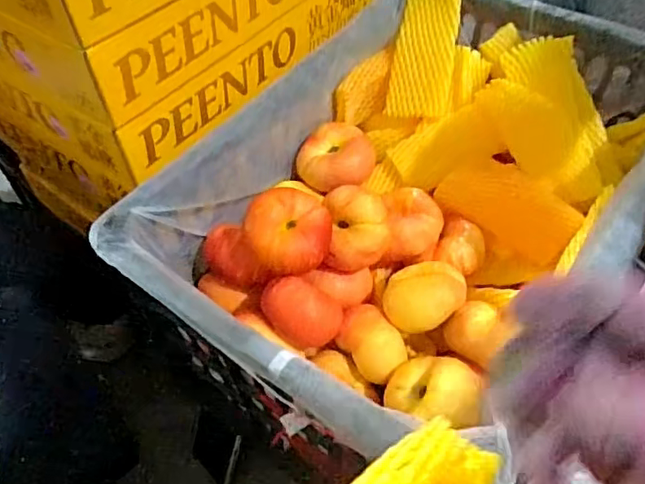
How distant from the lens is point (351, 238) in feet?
1.663

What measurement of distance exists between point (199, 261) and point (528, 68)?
0.382m

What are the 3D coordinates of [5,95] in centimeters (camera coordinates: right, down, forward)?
(-32.1, -14.8, 58.3)

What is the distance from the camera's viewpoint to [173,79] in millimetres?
499

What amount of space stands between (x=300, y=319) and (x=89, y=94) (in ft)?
0.808

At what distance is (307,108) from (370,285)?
0.621 ft

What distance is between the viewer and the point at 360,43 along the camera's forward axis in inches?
23.93

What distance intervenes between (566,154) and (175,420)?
24.06 inches

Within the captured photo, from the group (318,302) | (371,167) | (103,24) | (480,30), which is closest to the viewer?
(103,24)

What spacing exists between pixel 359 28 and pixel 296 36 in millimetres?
68

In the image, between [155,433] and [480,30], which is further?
[155,433]

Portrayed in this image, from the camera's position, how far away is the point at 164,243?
498mm

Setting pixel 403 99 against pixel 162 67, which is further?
pixel 403 99

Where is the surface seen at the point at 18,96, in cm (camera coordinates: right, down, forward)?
(-29.6, -14.2, 56.2)

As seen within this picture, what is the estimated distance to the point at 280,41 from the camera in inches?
23.56

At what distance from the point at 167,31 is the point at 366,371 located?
0.328 meters

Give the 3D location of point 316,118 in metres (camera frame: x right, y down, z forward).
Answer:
(-0.006, -0.128, 0.599)

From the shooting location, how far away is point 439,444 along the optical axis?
0.812 ft

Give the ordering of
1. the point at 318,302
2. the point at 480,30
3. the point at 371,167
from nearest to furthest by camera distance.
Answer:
the point at 318,302, the point at 371,167, the point at 480,30

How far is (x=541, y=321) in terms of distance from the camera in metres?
0.187

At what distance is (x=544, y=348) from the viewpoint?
0.187m

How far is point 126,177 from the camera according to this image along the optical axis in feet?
1.738
